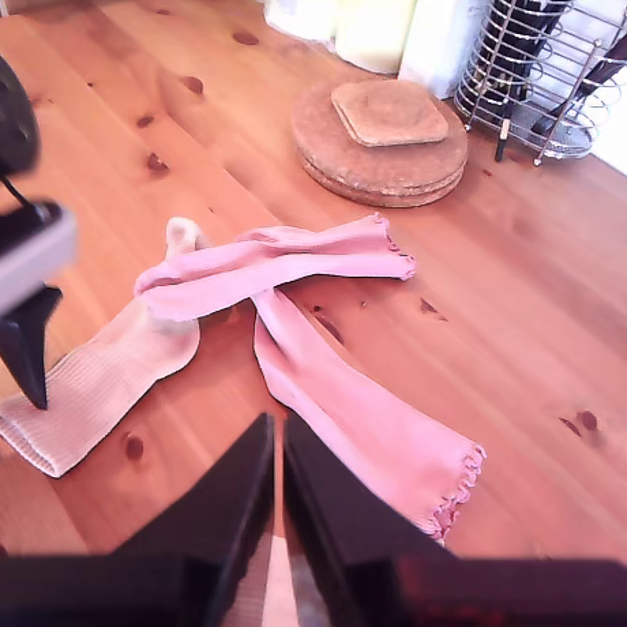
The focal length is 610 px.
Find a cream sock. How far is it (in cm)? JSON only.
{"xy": [97, 375], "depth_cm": 43.4}
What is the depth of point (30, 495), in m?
0.384
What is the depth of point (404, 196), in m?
0.592
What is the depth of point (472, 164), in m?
0.659
